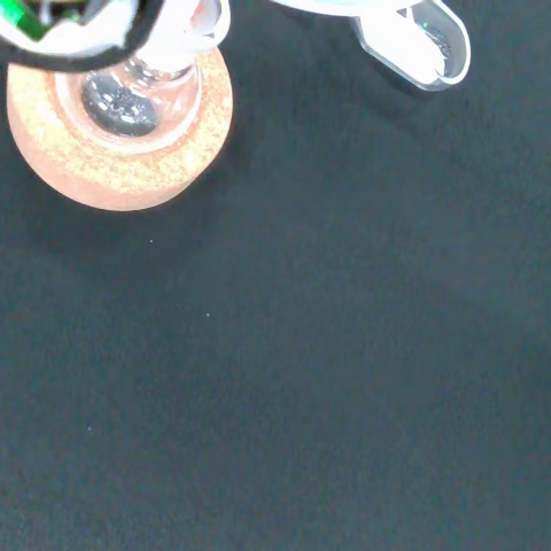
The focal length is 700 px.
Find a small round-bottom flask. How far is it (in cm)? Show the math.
Position in the image: (118, 137)
Opposite edges: (16, 142), (228, 125)
Size in the image = √((228 - 16)² + (142 - 125)²) = 213 px
Actual size ≈ 7.5 cm
Depth = focal length · actual size / size in the image = 700 · 7.5 / 213 = 24.6 cm
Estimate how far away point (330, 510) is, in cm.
28.9
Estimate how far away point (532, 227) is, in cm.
35.0
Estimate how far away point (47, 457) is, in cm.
25.0
